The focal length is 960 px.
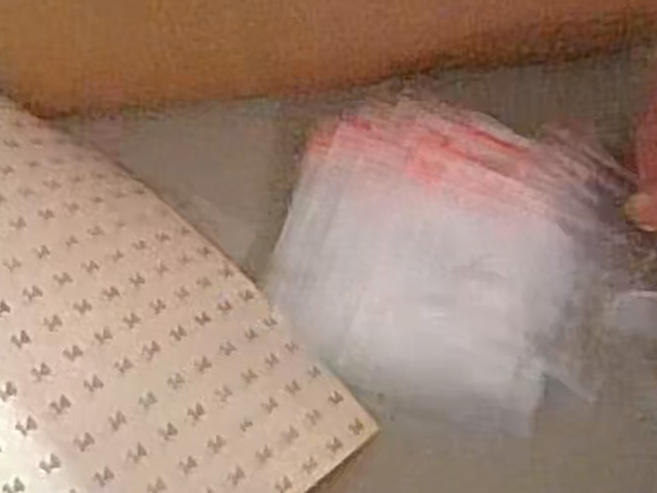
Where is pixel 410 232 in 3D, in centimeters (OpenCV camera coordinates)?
(3.1, -0.6, 36.2)

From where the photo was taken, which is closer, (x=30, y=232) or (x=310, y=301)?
(x=30, y=232)

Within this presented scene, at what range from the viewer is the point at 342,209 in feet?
1.204

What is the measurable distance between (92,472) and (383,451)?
0.100 meters

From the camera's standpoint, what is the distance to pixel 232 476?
317mm

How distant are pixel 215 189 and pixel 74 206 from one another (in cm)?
6.4

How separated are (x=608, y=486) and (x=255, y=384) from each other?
0.122 meters

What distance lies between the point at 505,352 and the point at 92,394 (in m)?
0.145

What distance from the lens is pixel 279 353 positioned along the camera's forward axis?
1.132 feet

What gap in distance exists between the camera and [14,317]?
0.303m

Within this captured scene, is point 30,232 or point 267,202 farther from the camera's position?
point 267,202

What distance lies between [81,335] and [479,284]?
0.143m

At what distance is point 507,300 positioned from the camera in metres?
0.355

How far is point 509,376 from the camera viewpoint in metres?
0.348

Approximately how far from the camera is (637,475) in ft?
1.087

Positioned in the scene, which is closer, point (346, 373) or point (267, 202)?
point (346, 373)

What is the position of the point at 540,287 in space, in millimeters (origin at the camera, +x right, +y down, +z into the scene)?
(77, 14, 354)

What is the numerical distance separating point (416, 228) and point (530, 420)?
79 millimetres

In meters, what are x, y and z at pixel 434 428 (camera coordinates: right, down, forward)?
(0.037, 0.063, 0.344)

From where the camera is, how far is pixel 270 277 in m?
0.363

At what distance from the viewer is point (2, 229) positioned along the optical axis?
0.318 m
